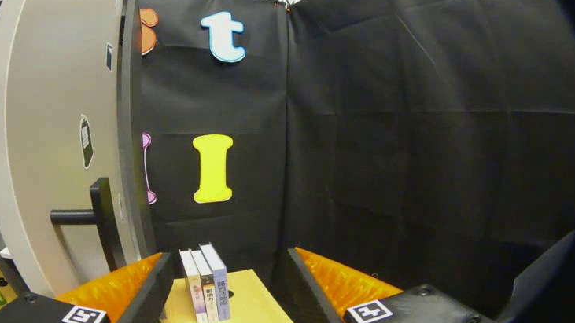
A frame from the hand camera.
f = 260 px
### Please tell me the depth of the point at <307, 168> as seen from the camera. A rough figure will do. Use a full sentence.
From where the picture was taken, the point at <307, 168> is about 1094 mm away.

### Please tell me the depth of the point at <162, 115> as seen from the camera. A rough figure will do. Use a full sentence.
From where the picture was taken, the point at <162, 115> is about 819 mm away.

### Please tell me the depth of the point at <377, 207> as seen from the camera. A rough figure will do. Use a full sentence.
From where the picture was taken, the point at <377, 207> is about 854 mm away.

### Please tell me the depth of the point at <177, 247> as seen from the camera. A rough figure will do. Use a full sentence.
From where the picture was taken, the point at <177, 247> is about 924 mm away.

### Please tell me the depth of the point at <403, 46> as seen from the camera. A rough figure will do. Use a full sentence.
From where the picture was taken, the point at <403, 46> is about 692 mm away.

